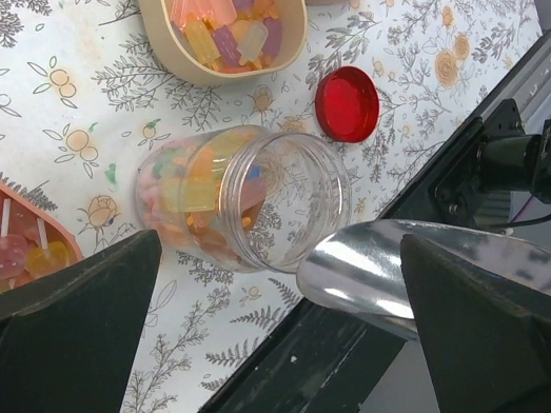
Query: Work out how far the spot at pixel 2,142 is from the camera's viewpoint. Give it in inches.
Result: 9 inches
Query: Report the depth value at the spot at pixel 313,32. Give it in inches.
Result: 13 inches
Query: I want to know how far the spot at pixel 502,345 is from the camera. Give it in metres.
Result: 0.08 metres
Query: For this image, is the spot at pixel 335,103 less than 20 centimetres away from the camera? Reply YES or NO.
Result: NO
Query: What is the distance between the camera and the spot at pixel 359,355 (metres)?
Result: 0.39 metres
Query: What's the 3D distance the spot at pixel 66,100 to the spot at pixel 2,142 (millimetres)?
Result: 41 millimetres
